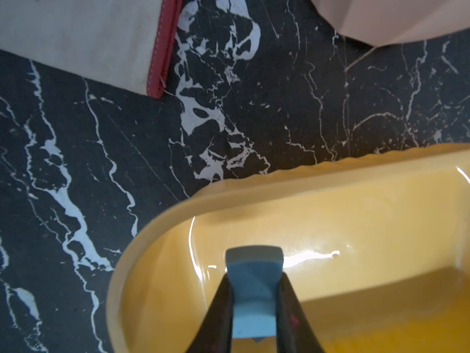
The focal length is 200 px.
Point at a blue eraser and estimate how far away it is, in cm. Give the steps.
Position in the image: (254, 264)
Edge pixels: (253, 245), (257, 337)
Size in the image = √((257 - 253)² + (337 - 245)²) = 92 px
Physical size ≈ 4.2 cm
Distance from the camera = focal length · physical size / size in the image = 200 · 4.2 / 92 = 9.1 cm
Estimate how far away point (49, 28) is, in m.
0.100
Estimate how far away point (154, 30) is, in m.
0.104
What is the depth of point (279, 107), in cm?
12.6
